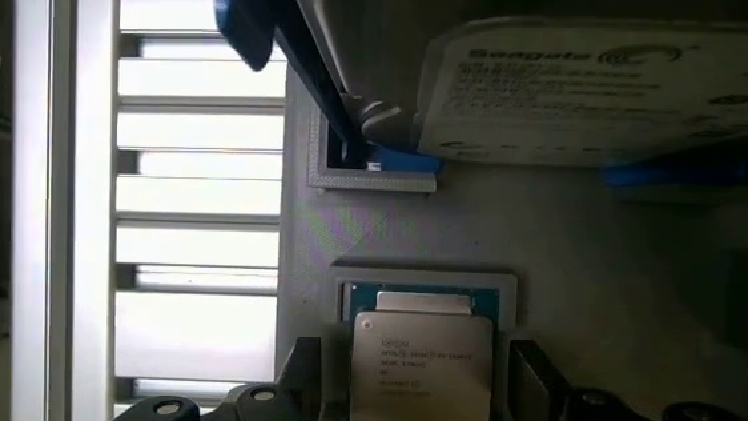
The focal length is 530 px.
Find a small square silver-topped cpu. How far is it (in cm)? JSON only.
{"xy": [421, 365], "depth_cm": 15.6}
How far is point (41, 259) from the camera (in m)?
0.181
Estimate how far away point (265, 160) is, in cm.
17.9
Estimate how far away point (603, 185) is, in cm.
16.6
